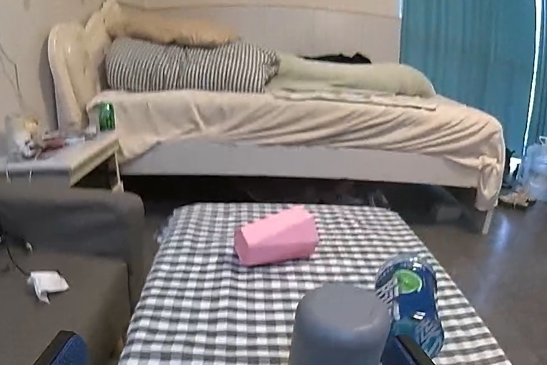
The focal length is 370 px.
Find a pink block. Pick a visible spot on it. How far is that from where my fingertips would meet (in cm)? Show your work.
Where the fingertips would meet: at (232, 328), depth ≈ 13.1 cm
Pink block: at (282, 235), depth ≈ 46.0 cm
Forward = object depth - fingertip depth = 46.0 - 13.1 = 32.9 cm
Right of the fingertips ≈ 6.1 cm
Down from the fingertips ≈ -2.9 cm
Straight-line distance = sqrt(forward^2 + right^2 + down^2) = sqrt(32.9^2 + 6.1^2 + (-2.9)^2) = 33.6 cm
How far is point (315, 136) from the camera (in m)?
1.492
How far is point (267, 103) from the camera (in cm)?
147.4
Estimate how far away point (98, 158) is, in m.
1.281
